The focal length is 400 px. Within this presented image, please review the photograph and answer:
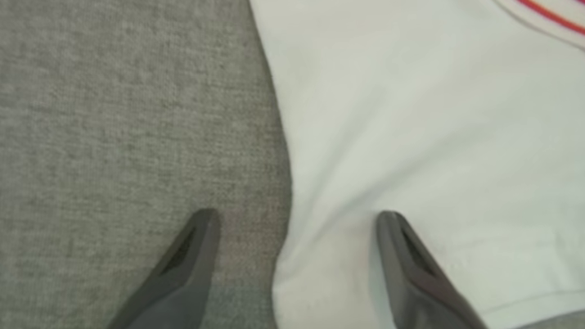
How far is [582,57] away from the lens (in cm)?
12.8

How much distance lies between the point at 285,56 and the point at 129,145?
0.04m

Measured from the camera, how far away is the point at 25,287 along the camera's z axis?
3.16 inches

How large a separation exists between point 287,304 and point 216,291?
17 mm

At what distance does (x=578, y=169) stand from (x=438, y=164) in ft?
0.16

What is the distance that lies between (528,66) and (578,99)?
0.02 m

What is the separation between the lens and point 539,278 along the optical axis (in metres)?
0.11

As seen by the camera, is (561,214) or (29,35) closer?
(29,35)

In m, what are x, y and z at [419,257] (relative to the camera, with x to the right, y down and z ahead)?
(0.028, 0.020, 0.086)

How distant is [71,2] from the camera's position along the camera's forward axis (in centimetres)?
9.5

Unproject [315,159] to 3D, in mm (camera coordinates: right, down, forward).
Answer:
(6, -1, 99)

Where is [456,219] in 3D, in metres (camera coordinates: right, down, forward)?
(0.044, 0.015, 0.107)

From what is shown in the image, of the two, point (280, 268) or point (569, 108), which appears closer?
point (280, 268)

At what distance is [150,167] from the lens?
0.301 ft

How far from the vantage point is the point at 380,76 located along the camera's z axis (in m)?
0.11

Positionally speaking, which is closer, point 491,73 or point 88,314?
point 88,314

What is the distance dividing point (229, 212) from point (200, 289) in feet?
0.07

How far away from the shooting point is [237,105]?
0.10m

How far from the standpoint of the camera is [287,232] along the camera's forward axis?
0.10 metres

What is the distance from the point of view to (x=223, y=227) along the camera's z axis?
0.306 feet

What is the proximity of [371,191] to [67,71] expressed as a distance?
0.08 meters
